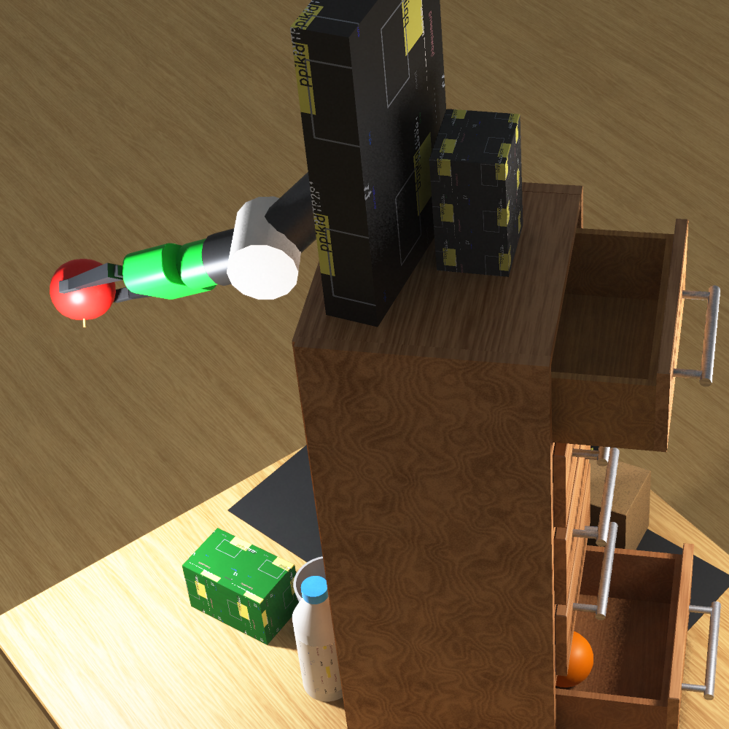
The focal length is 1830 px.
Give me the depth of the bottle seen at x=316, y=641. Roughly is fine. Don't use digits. Two hundred three centimetres.
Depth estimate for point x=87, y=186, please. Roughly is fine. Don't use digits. Four hundred fourteen centimetres.
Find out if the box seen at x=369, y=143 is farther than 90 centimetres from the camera Yes.
